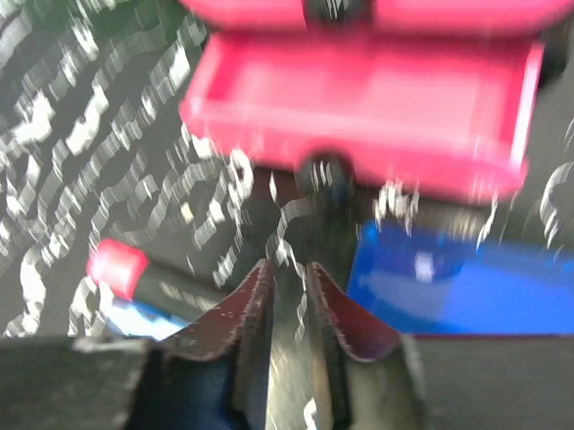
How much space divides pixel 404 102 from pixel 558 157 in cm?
8.8

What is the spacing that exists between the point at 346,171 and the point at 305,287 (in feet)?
0.223

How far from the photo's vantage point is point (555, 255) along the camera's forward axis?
0.188 m

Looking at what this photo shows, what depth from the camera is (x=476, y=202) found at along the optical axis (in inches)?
8.13

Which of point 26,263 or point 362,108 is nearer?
point 362,108

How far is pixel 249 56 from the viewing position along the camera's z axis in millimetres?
244

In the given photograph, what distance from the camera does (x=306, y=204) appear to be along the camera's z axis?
231mm

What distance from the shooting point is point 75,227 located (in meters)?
0.270

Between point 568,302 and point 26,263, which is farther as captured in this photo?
point 26,263

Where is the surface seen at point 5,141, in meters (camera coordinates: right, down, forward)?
(-0.234, -0.061, 0.318)

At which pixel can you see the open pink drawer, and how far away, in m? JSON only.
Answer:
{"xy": [365, 110], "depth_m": 0.227}

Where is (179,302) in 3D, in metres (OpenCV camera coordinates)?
(-0.063, 0.051, 0.224)

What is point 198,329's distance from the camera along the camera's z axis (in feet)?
0.271

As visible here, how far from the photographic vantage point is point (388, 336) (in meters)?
0.076

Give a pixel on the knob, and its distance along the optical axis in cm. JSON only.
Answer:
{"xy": [324, 168], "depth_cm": 19.9}

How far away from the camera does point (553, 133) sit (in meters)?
0.208

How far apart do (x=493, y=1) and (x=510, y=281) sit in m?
0.128

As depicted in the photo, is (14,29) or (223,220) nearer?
(223,220)

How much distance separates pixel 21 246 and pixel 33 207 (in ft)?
0.099
